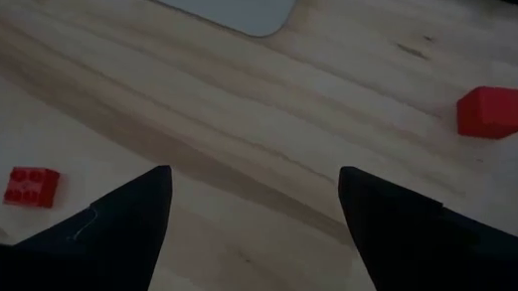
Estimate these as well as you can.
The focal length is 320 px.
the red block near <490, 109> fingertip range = 8.7 in
